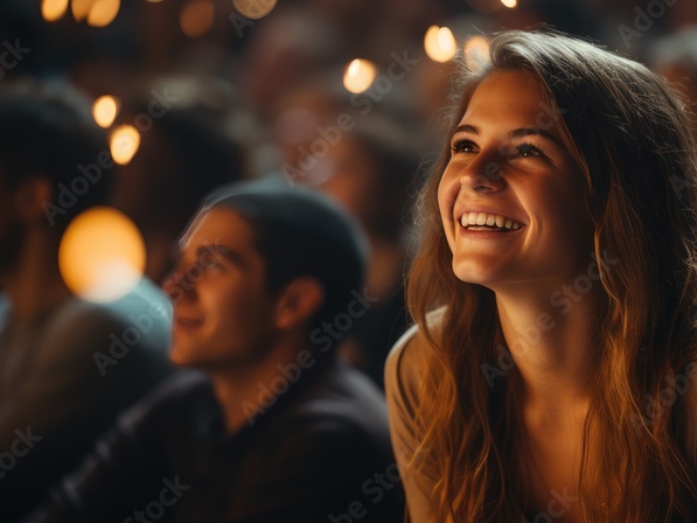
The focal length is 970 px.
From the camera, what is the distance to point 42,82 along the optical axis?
3.89m

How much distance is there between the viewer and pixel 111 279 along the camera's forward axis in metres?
3.28

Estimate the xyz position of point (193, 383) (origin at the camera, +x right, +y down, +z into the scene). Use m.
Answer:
(-0.42, 0.33, 2.68)

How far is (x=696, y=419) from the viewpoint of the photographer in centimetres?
158

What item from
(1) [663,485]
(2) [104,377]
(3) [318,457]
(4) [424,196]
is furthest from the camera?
(2) [104,377]

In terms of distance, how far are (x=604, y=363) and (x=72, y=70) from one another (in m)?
4.57

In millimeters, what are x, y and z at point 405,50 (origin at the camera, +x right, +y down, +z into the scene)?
(341, -1248, 5755)

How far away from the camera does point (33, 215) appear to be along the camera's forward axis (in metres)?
3.34

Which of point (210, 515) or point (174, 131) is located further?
point (174, 131)

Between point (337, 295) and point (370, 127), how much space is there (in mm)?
1689

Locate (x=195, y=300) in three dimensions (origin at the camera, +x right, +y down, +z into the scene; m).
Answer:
(-0.39, 0.10, 2.54)

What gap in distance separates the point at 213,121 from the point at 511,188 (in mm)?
2492

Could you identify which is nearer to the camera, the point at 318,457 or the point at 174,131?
the point at 318,457

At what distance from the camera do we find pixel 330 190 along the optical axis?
13.4 feet

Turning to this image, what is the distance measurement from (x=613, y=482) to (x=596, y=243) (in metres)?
0.42

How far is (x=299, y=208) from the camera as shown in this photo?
2621mm

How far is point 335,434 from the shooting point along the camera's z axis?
7.83ft

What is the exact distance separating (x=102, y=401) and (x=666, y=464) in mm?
1849

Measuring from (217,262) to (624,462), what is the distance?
127cm

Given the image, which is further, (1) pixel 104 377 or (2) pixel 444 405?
(1) pixel 104 377

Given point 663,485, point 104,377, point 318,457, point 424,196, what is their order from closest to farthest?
point 663,485
point 424,196
point 318,457
point 104,377

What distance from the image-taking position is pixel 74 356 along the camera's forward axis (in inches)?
118

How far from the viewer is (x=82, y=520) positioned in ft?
8.44
